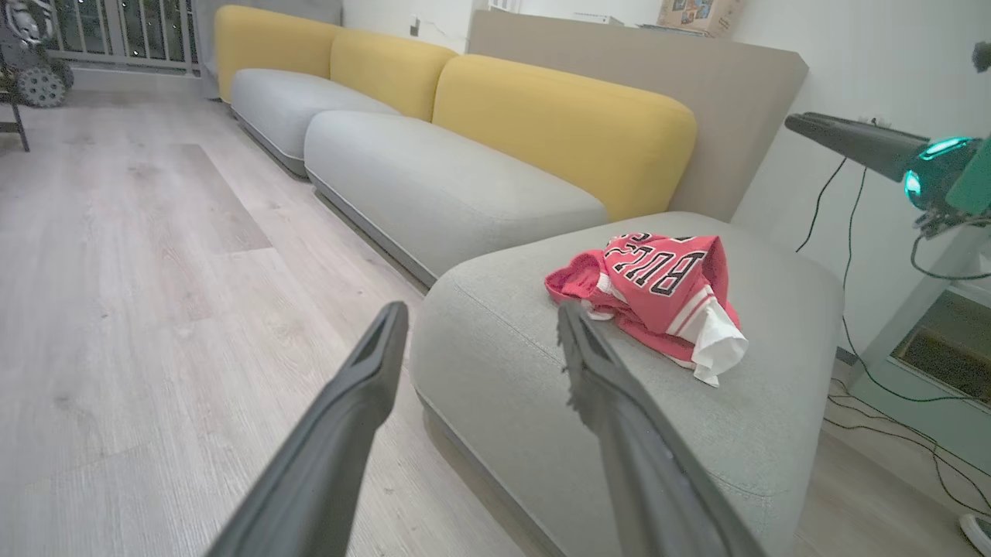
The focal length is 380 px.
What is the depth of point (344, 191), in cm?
131.8
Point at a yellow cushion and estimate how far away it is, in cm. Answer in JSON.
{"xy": [604, 132], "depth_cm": 122.5}
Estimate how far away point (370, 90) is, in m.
2.141
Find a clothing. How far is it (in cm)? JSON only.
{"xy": [648, 283], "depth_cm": 44.2}
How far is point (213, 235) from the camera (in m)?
1.146
